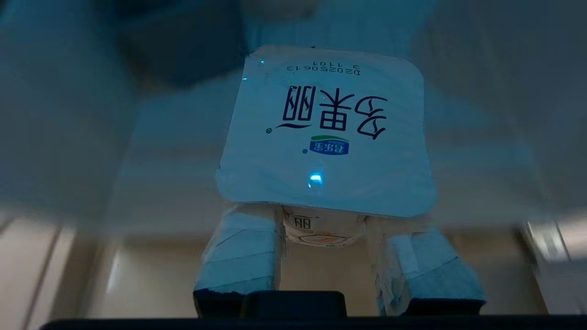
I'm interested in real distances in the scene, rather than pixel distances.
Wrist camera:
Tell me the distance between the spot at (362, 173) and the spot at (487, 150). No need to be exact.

165 millimetres

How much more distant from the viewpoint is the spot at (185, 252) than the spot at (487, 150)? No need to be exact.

49 millimetres

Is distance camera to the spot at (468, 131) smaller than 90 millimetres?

nope

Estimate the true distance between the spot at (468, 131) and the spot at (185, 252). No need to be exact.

244 millimetres

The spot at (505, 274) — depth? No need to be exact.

222 millimetres

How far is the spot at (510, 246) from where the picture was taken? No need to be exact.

228 millimetres

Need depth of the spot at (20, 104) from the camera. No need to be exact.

163 millimetres

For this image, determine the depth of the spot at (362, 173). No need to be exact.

89 millimetres

